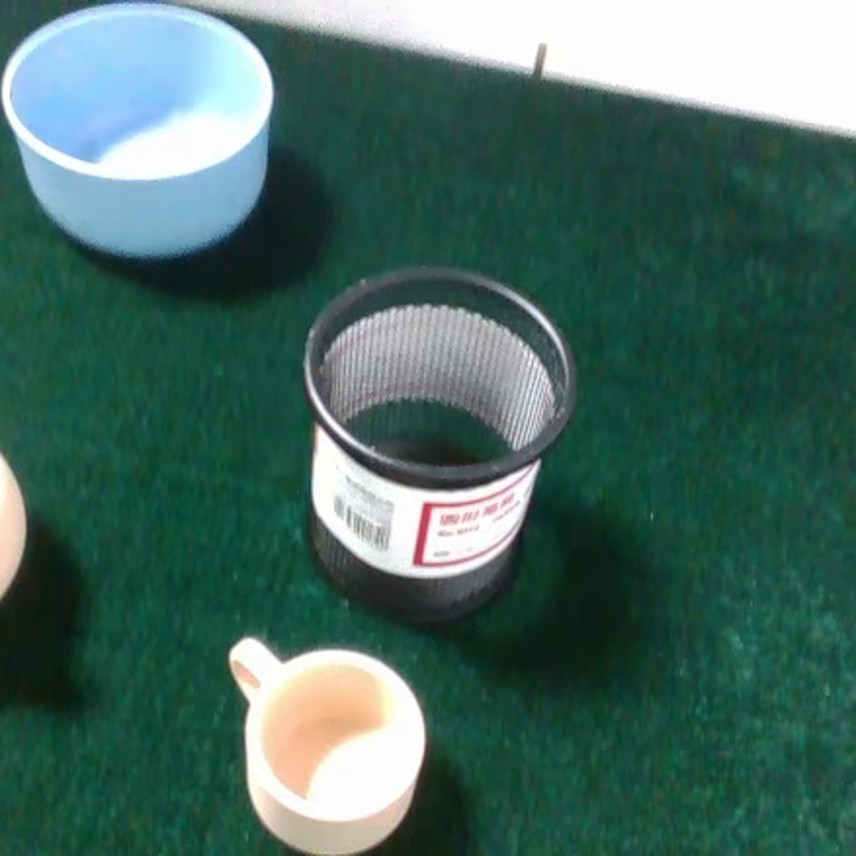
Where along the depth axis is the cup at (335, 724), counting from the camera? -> Estimated at 40.7 cm.
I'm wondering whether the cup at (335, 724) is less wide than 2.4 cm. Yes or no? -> no
